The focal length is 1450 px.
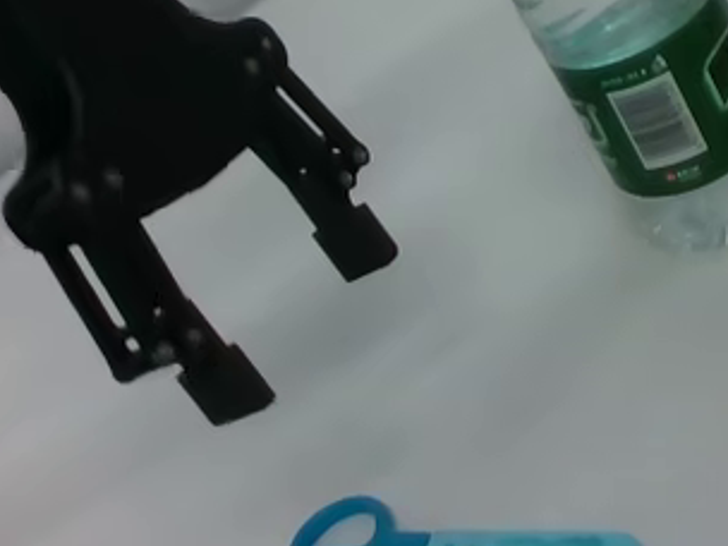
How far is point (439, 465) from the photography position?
1.509ft

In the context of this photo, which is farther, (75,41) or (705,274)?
(705,274)

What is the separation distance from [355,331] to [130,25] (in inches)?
7.90

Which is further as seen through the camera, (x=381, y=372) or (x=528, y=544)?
(x=381, y=372)

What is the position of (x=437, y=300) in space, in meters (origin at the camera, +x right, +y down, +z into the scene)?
(0.026, 0.010, 0.529)

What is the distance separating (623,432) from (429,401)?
0.08 m

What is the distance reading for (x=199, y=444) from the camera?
0.54 metres

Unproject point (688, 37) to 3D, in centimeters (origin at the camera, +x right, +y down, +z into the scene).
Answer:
(9.6, -7.0, 42.1)

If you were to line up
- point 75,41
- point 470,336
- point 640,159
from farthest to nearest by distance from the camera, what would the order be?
point 470,336 → point 640,159 → point 75,41

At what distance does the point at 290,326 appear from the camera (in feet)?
1.86

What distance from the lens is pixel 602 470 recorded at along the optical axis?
41.9 centimetres

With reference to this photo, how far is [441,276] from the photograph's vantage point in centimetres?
53.9

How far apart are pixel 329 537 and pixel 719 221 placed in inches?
6.26

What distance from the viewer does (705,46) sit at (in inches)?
16.70

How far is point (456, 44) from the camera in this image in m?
0.68

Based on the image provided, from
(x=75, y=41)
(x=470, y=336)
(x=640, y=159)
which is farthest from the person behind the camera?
(x=470, y=336)

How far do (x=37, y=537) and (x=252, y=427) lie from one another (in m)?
0.09

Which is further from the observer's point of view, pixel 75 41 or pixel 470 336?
pixel 470 336

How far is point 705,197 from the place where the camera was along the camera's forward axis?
1.480 feet

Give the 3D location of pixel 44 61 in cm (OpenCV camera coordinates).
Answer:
(-7.7, -5.2, 36.0)

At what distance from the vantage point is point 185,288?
63.5 cm

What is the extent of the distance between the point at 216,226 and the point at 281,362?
0.13 meters

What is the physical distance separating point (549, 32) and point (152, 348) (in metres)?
0.15
